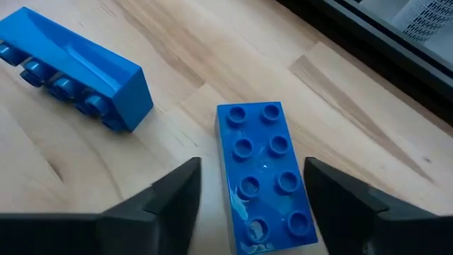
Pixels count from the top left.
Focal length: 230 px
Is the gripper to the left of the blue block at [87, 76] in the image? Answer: no
